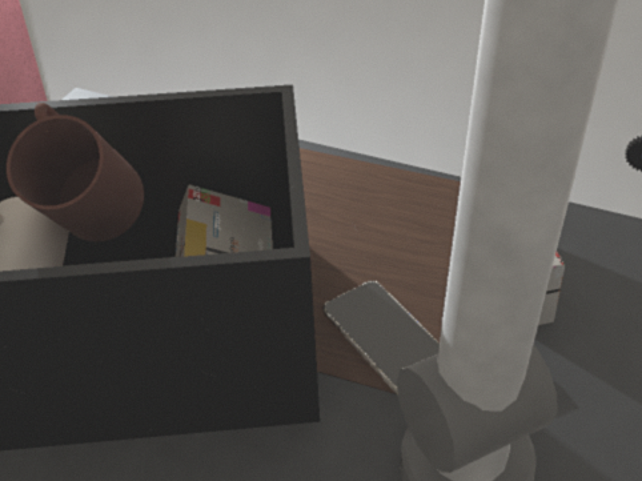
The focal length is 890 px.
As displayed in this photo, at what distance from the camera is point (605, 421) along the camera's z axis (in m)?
0.86

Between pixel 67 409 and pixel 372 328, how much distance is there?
31.7 cm

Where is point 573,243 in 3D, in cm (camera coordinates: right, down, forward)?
(29.8, 0.3, 104.4)

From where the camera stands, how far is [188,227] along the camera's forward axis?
0.88 m

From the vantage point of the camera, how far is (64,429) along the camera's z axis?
842mm

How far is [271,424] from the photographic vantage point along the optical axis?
86.3cm

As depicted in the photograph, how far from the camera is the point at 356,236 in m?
1.06

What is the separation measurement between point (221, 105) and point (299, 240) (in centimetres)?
23.7

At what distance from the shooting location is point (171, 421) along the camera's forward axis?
84.7 cm

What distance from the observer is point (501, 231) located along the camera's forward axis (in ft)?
1.84

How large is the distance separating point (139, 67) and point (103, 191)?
2094 mm

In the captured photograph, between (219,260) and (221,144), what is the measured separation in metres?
0.25

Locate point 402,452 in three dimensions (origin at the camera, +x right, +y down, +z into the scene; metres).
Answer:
(0.074, 0.190, 0.801)

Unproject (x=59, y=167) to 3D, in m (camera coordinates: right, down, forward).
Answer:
(-0.244, -0.069, 0.835)

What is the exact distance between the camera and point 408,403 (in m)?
0.75

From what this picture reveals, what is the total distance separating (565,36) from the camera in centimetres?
45.7
